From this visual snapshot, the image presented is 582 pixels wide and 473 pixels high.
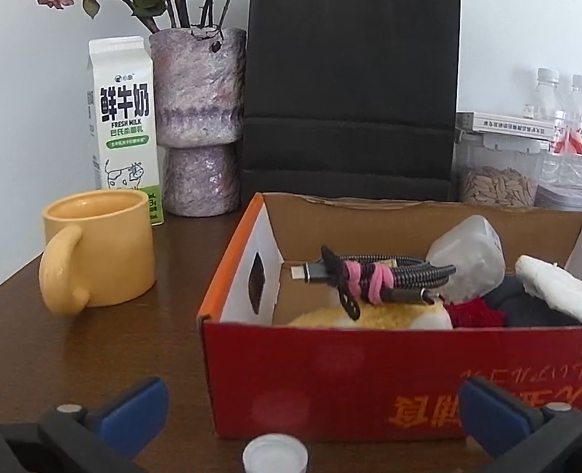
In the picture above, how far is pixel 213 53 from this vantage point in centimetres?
50.9

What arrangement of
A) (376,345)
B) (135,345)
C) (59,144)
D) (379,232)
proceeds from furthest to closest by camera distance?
(59,144) → (379,232) → (135,345) → (376,345)

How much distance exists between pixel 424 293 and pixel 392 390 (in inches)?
2.06

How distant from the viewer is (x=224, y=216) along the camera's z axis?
584 millimetres

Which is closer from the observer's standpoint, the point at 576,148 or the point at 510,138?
the point at 510,138

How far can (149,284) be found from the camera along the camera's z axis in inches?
15.10

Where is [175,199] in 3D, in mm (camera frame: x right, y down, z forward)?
(-150, -50, 584)

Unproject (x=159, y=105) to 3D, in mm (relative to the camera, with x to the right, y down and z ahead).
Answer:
(-161, -161, 530)

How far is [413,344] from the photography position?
18.6cm

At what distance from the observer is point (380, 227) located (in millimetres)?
404

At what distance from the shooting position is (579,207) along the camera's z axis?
50.5 centimetres

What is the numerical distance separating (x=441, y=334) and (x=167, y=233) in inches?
15.88

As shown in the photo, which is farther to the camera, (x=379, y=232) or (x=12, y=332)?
(x=379, y=232)

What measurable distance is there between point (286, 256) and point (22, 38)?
2.010 feet

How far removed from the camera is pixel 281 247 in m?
0.417

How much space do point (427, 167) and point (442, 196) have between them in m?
0.041

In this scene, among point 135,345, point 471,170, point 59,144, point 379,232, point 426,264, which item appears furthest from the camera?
point 59,144

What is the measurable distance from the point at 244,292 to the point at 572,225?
1.092 feet

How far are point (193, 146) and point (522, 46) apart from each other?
48.9cm

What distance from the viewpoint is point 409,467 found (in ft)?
0.638

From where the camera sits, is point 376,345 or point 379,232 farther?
point 379,232

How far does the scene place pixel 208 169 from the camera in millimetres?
569

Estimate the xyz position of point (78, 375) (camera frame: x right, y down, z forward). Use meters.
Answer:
(-0.137, 0.087, 0.262)
